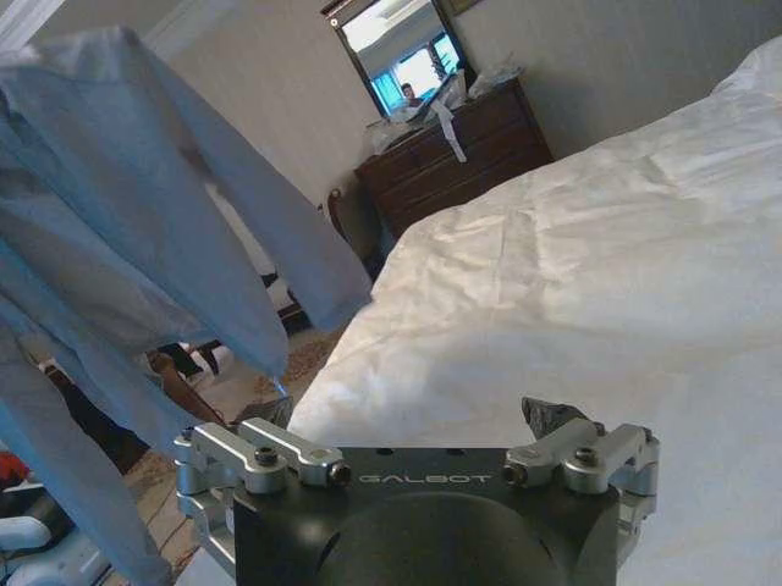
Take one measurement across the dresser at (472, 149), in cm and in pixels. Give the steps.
Physical span ≈ 115.3 cm
Edge pixels: (371, 199), (534, 119)
Span in pixels = √((534 − 371)² + (199 − 119)²) = 182 px
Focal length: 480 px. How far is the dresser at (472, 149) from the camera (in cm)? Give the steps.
Depth = focal length × physical span / span in pixels = 480 × 115.3 / 182 = 304.1 cm
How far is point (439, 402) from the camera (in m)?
0.671
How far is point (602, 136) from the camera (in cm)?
321.0
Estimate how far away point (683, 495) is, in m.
0.379
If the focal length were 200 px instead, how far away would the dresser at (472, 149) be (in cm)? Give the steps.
Depth = focal length × physical span / span in pixels = 200 × 115.3 / 182 = 126.7 cm
